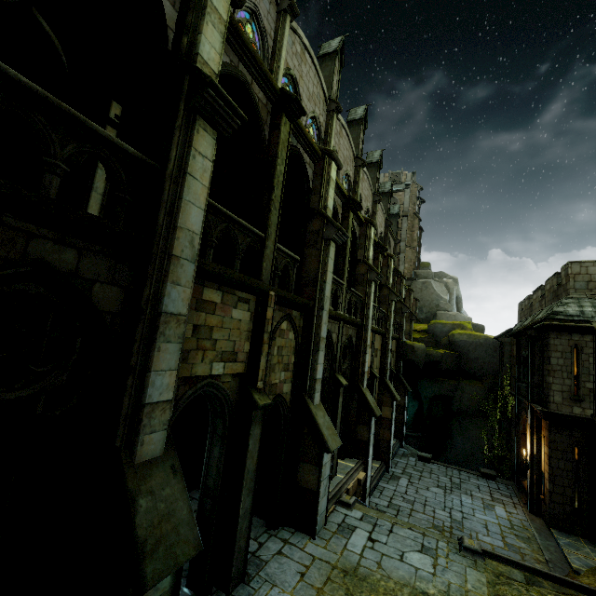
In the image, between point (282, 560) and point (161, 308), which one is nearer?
point (161, 308)

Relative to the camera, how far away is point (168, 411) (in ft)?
15.1

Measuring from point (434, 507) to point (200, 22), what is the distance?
20.3m

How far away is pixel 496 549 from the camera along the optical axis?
12.2m

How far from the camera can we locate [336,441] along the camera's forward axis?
30.0ft

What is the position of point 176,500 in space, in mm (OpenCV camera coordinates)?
(-1752, 2921, 4297)

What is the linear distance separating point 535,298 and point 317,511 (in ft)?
77.2

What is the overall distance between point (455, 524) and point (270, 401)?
42.9ft

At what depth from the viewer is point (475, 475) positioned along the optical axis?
20.0 m

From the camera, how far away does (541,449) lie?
15.6 m

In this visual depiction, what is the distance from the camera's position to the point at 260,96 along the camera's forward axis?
305 inches

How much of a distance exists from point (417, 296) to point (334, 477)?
31.2 meters

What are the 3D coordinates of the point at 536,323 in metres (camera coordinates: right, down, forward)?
(13.41, 1.44, 16.73)

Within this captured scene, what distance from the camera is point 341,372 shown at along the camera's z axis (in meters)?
13.4

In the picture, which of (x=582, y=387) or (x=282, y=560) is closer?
(x=282, y=560)

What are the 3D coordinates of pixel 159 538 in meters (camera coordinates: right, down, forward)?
(-1.78, 3.11, 3.84)

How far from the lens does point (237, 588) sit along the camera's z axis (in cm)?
652

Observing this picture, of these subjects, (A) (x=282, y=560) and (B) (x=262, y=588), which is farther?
(A) (x=282, y=560)

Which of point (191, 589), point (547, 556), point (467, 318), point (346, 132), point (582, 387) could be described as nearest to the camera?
point (191, 589)

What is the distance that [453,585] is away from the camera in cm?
733

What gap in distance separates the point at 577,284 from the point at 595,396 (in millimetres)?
5813

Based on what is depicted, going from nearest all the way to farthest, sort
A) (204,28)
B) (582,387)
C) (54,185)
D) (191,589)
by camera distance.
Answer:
(54,185)
(204,28)
(191,589)
(582,387)

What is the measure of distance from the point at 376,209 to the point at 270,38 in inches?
722
